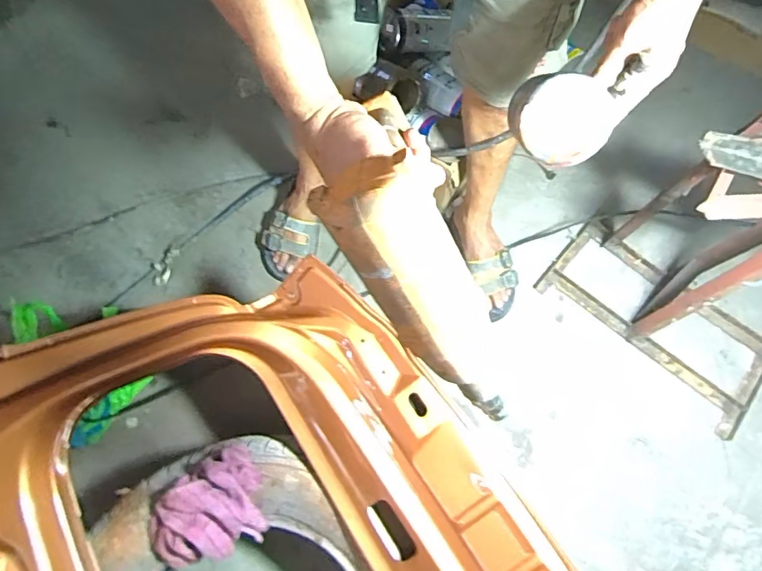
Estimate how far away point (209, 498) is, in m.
0.684
